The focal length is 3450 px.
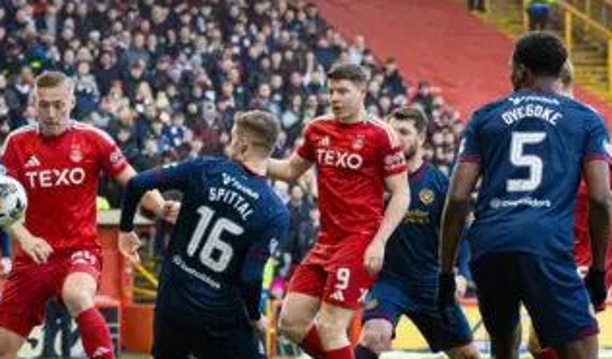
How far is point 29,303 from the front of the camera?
65.9 ft

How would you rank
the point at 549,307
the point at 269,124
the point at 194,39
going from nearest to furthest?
1. the point at 549,307
2. the point at 269,124
3. the point at 194,39

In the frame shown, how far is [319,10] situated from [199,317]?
58029 millimetres

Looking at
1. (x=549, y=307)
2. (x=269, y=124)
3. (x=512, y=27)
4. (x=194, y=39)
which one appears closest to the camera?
(x=549, y=307)

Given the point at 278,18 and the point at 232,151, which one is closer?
the point at 232,151

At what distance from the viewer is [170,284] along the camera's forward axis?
17.8 meters

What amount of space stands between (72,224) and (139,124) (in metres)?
34.6

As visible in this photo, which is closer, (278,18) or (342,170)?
(342,170)

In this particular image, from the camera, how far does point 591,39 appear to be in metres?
76.0

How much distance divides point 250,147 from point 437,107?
45.8 metres

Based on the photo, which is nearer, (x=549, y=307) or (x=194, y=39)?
(x=549, y=307)

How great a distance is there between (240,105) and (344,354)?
132 ft

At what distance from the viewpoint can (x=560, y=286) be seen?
14.4m

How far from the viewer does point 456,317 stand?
21252 millimetres

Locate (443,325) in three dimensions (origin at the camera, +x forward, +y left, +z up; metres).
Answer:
(21.91, -0.87, -0.93)

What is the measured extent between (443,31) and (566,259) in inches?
2421

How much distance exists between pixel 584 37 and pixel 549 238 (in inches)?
2439

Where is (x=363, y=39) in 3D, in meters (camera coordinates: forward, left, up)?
(73.01, -1.23, 2.96)

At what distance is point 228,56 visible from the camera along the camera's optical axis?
62843 mm

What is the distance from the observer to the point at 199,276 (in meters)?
17.7

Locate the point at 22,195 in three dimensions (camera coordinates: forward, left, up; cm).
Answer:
(1866, 154, -9)

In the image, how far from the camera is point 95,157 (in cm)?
2029

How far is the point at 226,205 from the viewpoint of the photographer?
1765 cm
